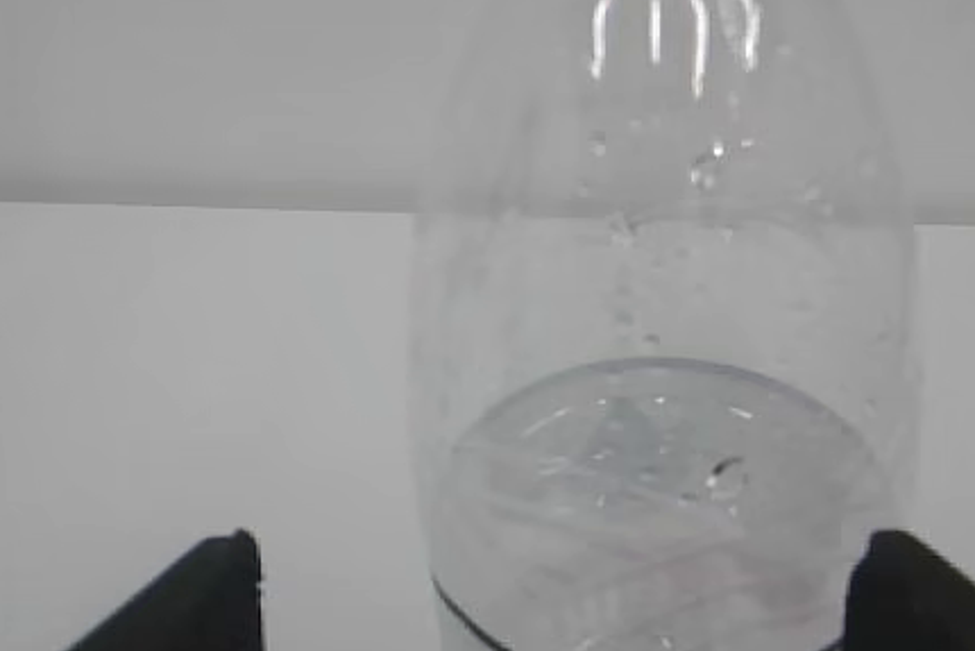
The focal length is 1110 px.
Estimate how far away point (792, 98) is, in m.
0.429
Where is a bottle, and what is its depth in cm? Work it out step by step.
Location: (592, 302)
Edge pixels: (413, 381), (914, 381)
Apparent span = 914 − 413 = 501 px
True span ≈ 16.4 cm
Distance from the camera = focal length × true span ÷ apparent span = 1110 × 16.4 ÷ 501 = 36.3 cm
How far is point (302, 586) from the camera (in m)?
0.304
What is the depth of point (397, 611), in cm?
29.5
